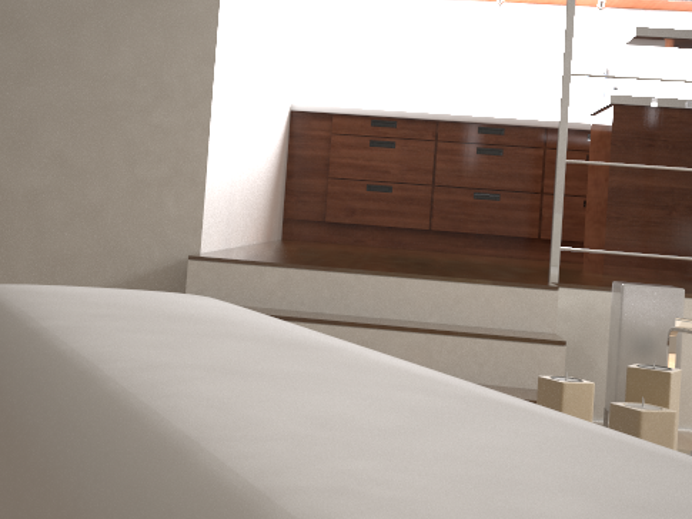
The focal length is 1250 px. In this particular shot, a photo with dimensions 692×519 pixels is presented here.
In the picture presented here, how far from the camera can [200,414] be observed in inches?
11.8

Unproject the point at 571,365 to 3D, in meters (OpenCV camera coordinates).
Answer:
(0.75, 0.35, 4.36)

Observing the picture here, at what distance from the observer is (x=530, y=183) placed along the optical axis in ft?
23.9

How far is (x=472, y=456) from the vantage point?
0.27 m

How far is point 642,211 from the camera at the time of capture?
5.59 metres

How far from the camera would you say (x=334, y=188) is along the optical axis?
734 cm

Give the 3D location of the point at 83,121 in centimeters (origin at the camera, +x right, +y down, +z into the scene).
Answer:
(-94, -49, 440)

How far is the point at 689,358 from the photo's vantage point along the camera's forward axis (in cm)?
434

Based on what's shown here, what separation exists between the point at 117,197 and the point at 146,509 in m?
4.24

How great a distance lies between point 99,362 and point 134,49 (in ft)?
13.6

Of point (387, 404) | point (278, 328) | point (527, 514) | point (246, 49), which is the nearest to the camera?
point (527, 514)

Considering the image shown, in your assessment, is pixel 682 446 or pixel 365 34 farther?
pixel 365 34

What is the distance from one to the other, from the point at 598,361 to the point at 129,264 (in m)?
1.64

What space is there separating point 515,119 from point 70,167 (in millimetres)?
3485

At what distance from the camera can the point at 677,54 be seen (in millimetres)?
7852

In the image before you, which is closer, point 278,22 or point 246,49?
point 246,49

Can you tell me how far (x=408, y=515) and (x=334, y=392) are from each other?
0.13m

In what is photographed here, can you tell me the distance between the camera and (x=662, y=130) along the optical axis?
558 centimetres

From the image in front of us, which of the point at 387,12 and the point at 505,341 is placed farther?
the point at 387,12

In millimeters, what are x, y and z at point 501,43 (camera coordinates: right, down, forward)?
(977, -1362, 7894)

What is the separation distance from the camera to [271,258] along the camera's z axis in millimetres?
4430

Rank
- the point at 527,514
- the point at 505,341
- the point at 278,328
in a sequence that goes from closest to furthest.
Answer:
the point at 527,514 < the point at 278,328 < the point at 505,341

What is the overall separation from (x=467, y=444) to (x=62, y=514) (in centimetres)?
9
